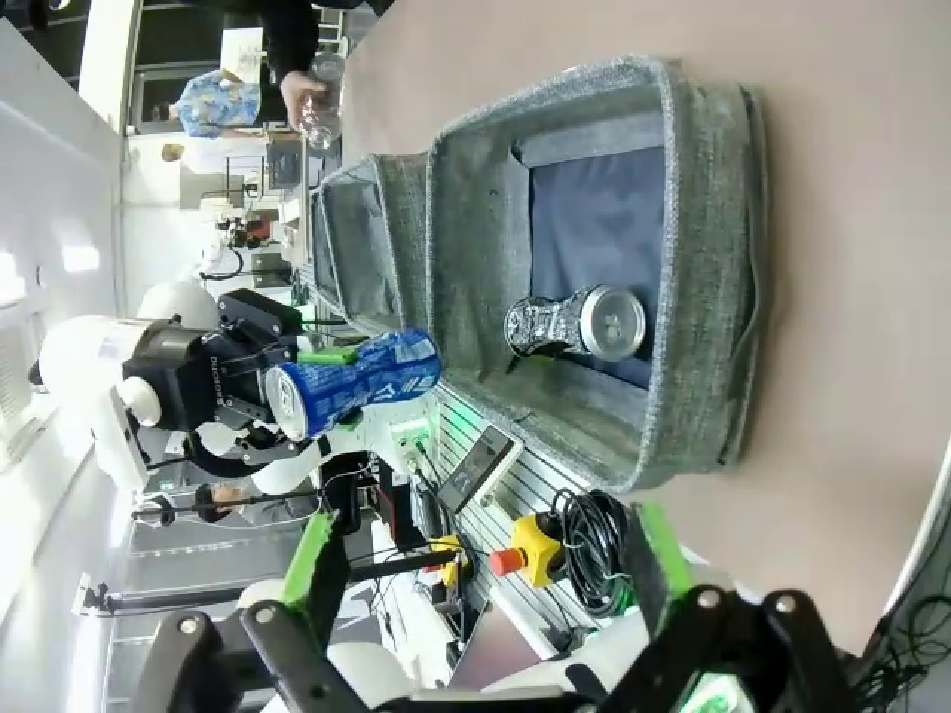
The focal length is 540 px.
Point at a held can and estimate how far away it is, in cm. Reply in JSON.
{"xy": [357, 381], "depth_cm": 37.0}
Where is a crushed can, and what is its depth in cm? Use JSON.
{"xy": [581, 323], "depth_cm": 33.4}
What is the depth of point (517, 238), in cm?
47.9
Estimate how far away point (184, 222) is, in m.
5.07
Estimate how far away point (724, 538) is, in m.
0.30
